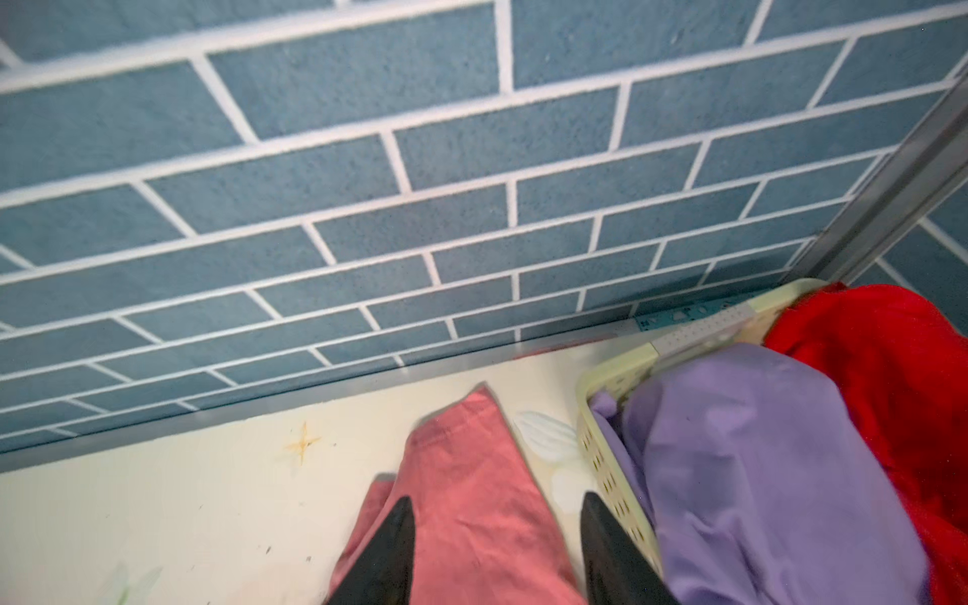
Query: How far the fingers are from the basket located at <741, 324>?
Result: About 23.8 centimetres from the basket located at <741, 324>.
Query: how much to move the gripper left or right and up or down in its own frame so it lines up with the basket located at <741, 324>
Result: Shift 18.3 centimetres to the right and 3.0 centimetres down.
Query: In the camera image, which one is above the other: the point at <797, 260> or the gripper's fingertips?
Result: In the camera image, the point at <797, 260> is above the gripper's fingertips.
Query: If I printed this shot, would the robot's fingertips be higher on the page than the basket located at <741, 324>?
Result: No.
